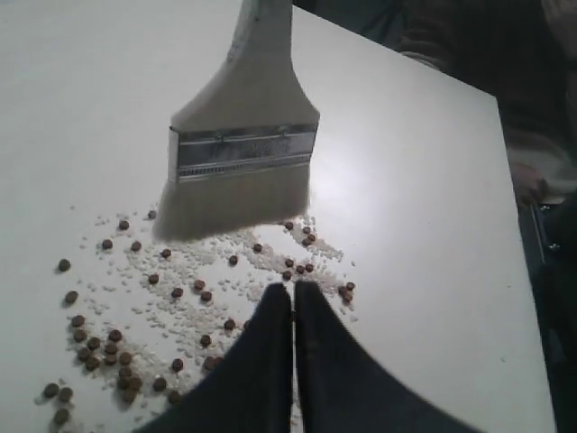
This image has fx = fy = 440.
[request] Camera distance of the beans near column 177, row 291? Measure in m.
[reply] 0.325 metres
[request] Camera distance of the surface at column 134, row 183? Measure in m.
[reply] 0.394 metres
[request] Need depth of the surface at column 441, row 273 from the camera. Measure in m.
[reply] 0.438 metres
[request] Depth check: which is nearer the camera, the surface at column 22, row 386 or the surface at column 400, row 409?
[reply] the surface at column 400, row 409
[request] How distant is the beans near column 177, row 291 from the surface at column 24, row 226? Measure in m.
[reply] 0.121 metres
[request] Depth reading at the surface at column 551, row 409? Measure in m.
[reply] 0.362 metres
